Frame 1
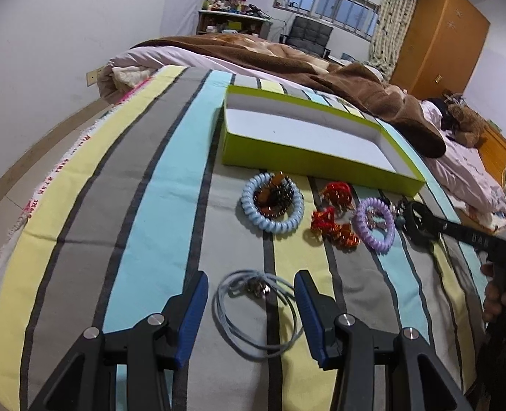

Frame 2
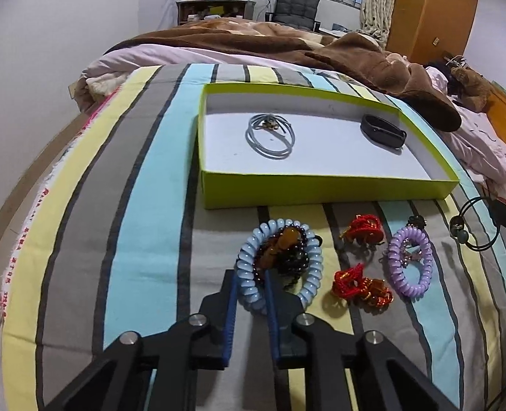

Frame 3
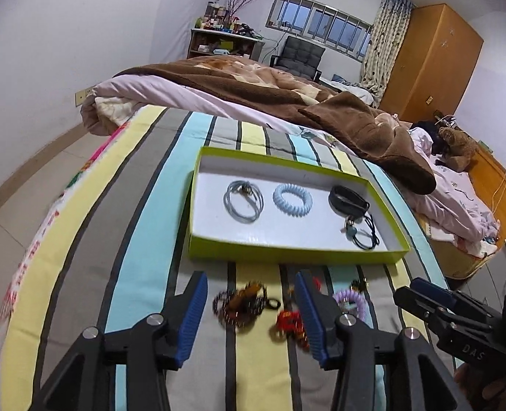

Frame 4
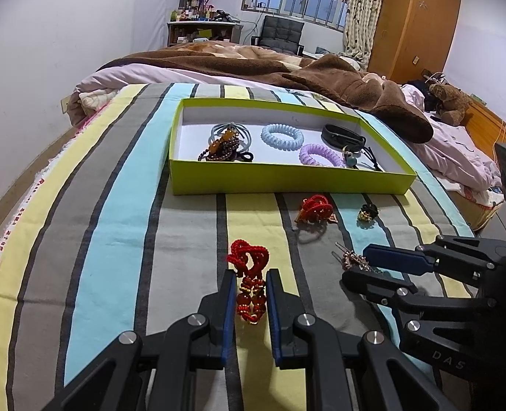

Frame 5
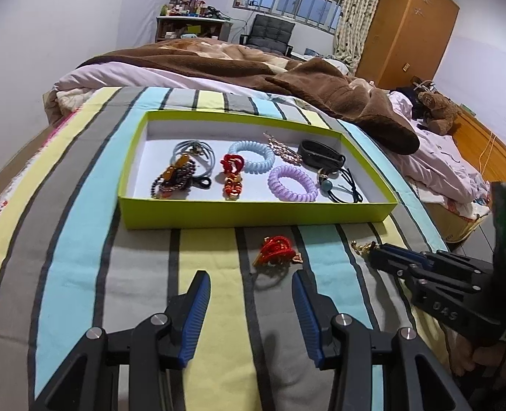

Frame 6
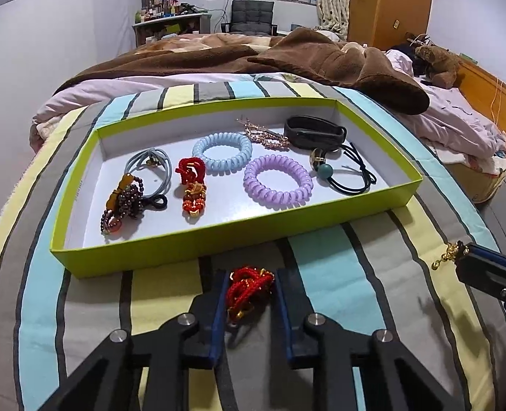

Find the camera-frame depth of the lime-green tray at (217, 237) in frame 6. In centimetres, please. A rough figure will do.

12 cm

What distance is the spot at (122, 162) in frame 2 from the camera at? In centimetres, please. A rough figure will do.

17 cm

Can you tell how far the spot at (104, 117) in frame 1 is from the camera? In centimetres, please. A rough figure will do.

22 cm

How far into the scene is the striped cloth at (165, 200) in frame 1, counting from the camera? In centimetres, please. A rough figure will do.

17 cm

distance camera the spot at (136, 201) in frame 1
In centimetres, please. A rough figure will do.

16 cm

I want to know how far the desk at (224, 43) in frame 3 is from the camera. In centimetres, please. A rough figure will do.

205 cm

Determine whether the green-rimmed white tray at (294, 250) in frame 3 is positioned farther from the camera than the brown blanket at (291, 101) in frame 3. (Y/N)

N

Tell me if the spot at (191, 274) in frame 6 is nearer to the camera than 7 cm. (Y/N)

N

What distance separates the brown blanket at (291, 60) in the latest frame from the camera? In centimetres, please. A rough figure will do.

55 cm

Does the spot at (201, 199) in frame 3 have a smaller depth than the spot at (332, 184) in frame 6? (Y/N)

N

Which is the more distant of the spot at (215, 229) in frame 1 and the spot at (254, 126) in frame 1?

The spot at (254, 126) in frame 1

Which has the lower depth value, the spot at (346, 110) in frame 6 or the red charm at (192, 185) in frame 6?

The red charm at (192, 185) in frame 6

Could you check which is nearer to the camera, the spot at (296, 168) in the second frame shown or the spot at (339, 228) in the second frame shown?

The spot at (339, 228) in the second frame shown

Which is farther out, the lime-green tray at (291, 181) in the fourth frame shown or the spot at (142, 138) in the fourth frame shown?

The spot at (142, 138) in the fourth frame shown

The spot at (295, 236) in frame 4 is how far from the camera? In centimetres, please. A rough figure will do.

17 cm

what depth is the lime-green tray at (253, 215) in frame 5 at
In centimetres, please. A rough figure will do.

18 cm

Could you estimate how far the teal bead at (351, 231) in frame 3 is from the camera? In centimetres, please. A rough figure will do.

27 cm

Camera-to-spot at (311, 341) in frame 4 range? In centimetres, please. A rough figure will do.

6 cm

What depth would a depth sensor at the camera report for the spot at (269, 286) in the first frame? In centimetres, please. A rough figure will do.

14 cm

